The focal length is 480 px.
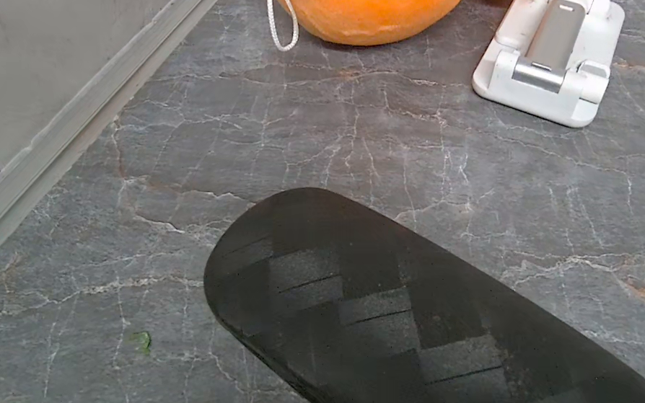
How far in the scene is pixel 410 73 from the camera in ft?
0.879

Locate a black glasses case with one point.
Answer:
(447, 380)

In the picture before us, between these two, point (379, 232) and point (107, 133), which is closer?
point (379, 232)

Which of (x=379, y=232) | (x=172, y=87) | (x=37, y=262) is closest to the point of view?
(x=379, y=232)

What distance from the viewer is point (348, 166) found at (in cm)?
22.6

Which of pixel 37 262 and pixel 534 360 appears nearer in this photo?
pixel 534 360

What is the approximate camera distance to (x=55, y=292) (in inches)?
7.59

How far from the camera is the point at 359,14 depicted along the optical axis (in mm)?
234

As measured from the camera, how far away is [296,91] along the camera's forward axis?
26.1 centimetres

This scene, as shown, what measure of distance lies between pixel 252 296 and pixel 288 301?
0.040ft

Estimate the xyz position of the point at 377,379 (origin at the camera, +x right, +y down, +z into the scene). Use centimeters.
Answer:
(1.6, 4.6, 12.9)

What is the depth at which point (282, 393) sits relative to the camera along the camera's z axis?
162 millimetres

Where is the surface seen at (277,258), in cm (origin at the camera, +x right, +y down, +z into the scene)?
(-1.3, 1.7, 15.4)

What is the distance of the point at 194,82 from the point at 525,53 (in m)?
0.175

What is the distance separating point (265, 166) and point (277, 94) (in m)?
0.049

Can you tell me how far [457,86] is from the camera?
0.260 m

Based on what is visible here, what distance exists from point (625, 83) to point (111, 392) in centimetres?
28.3

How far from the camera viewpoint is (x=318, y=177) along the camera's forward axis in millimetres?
223
